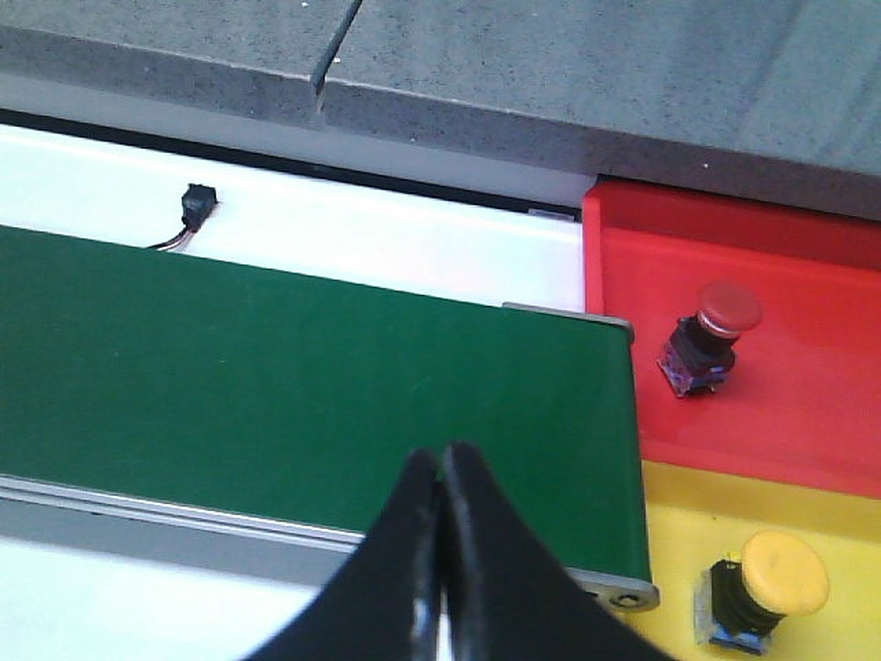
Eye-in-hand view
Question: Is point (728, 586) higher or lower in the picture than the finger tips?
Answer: lower

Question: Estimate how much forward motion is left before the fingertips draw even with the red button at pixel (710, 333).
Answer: 268 mm

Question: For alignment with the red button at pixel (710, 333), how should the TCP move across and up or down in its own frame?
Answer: 160 mm to the right, 79 mm down

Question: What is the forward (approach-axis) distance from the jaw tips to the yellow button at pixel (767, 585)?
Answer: 129 mm

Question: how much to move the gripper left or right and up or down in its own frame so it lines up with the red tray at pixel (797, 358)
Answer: 248 mm to the right, 121 mm down

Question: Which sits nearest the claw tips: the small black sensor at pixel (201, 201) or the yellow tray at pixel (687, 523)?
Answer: the yellow tray

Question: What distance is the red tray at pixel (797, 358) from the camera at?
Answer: 469 mm

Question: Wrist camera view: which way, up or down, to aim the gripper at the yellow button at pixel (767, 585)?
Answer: down

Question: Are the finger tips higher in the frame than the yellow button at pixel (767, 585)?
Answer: yes

